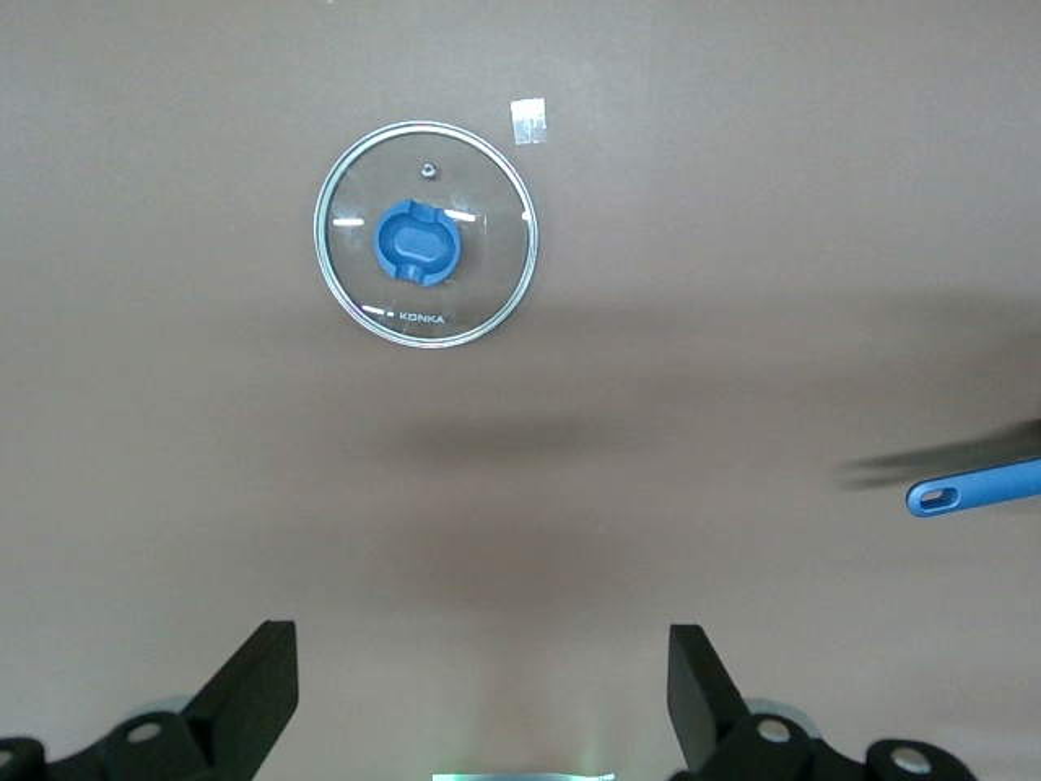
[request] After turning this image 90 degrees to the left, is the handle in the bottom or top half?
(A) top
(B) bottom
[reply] (A)
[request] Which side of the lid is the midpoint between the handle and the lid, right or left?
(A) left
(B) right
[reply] (B)
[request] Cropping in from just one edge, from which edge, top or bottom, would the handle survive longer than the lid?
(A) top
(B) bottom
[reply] (A)
